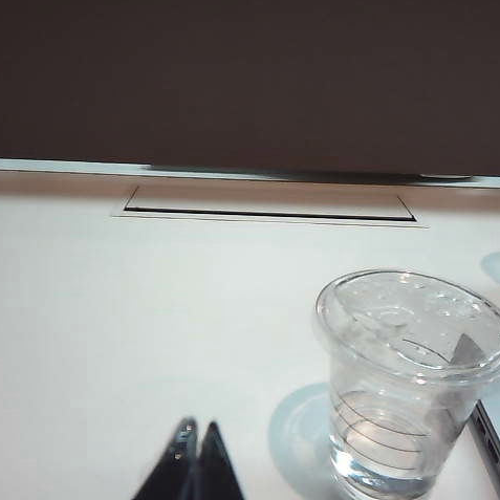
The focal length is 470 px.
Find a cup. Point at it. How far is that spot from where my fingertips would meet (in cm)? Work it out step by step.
Where the fingertips would meet: at (200, 440), depth ≈ 9.5 cm
Cup: at (390, 400), depth ≈ 22.5 cm
Ahead = object depth − fingertip depth = 22.5 − 9.5 = 13.0 cm
Right of the fingertips ≈ 7.7 cm
Down from the fingertips ≈ 3.3 cm
Straight-line distance = √(ahead² + right² + down²) = √(13.0² + 7.7² + 3.3²) = 15.5 cm
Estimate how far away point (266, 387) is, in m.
0.350
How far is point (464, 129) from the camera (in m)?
0.707
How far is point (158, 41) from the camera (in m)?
0.675
